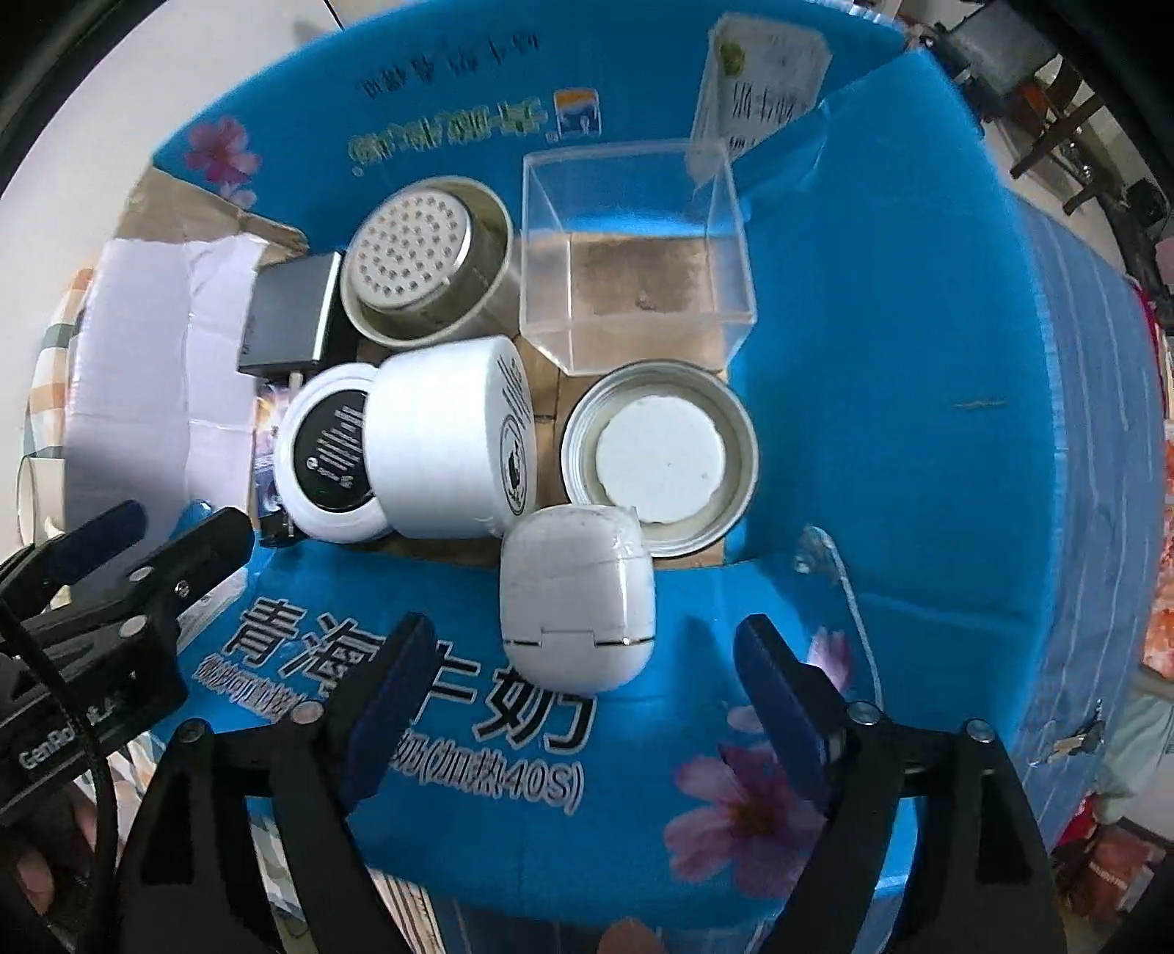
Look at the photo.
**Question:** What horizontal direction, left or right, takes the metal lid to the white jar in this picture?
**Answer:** left

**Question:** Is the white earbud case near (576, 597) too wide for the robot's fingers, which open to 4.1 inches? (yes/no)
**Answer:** No

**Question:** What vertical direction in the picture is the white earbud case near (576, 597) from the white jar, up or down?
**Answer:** down

